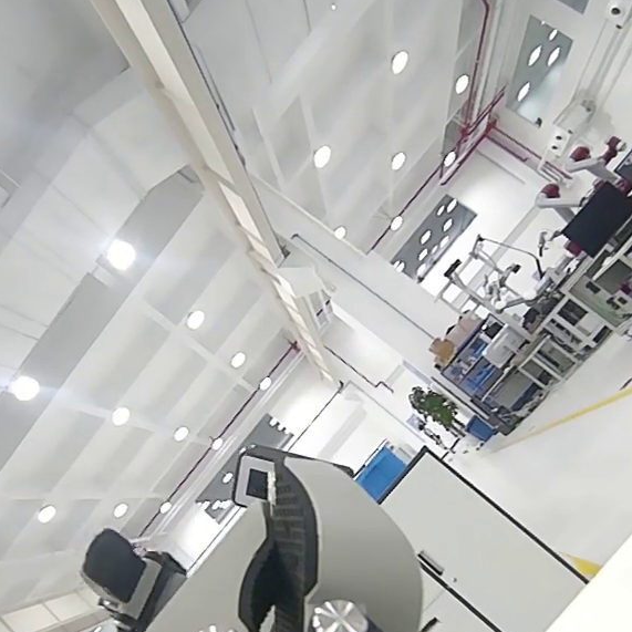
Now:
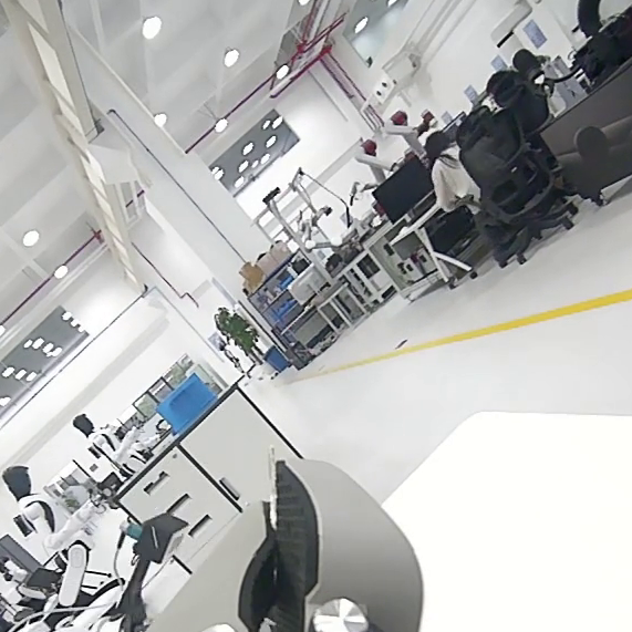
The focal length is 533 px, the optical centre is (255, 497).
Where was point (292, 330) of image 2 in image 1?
[493, 395]
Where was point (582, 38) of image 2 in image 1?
out of view
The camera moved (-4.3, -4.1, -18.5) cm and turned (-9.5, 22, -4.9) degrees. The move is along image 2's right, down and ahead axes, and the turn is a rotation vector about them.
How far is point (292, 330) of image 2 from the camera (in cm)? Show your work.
In image 1: (493, 395)
Lens distortion: small
Without the rotation = (493, 395) rotated by (9.5, -22, 4.9) degrees = (290, 324)
Shift in y = 324 - 330 = -6 px, too small to triangulate
Depth ≈ 606.0 cm
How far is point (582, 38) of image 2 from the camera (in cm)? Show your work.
In image 1: out of view, so can't triangulate
Depth ≈ 321.8 cm
